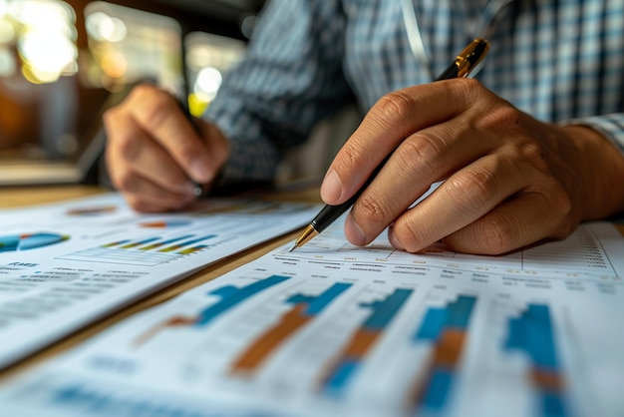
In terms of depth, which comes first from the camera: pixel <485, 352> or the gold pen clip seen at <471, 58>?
pixel <485, 352>
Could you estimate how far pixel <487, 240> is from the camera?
approx. 31.2 cm
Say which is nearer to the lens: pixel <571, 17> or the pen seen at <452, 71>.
the pen seen at <452, 71>
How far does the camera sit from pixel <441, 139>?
approx. 31.3 cm
